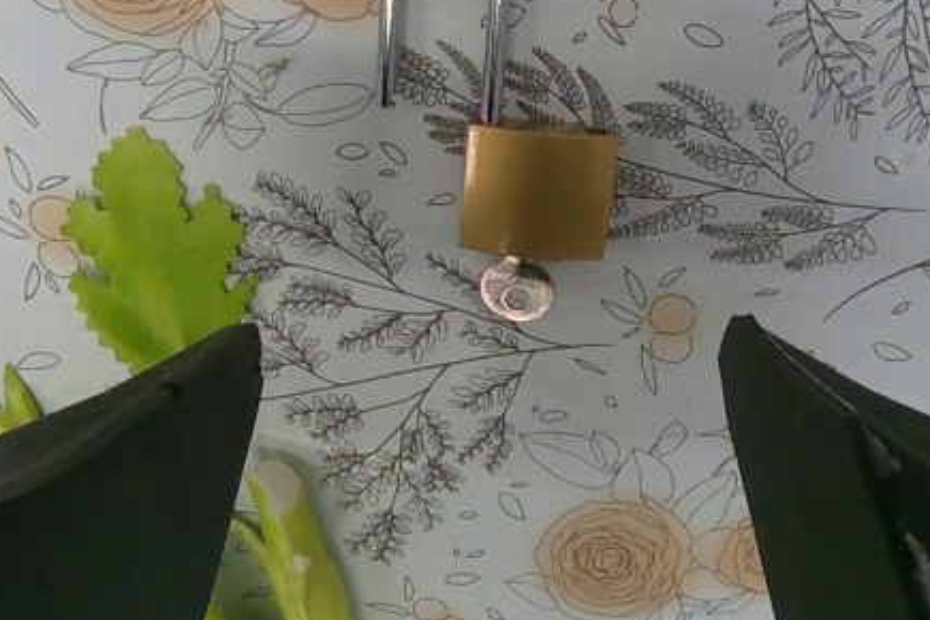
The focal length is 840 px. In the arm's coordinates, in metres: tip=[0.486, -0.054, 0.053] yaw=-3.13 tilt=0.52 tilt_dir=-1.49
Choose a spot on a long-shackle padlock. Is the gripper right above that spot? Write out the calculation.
Long-shackle padlock: pixel (537, 180)
Spot straight below the gripper: (499, 270)
Gap right in the image ≈ 0.007 m
Gap up in the image ≈ 0.022 m
Image right, in the arm's axes = (cos(yaw), sin(yaw)) = (cos(-3.13), sin(-3.13)) = (-1.000, -0.012)
Image up, in the arm's axes = (-sin(yaw), cos(yaw)) = (0.012, -1.000)
Move = gap right · image right + gap up · image up = 0.007 · (-1.000, -0.012) + 0.022 · (0.012, -1.000) = (-0.007, -0.022) m
Goal = tip + move = (0.486, -0.054) + (-0.007, -0.022) = (0.479, -0.076) m
Distance to move = √((-0.007)² + (-0.022)²) = 0.023 m
Lined up (within 0.02 m)? 0.023 ≥ 0.02, so no
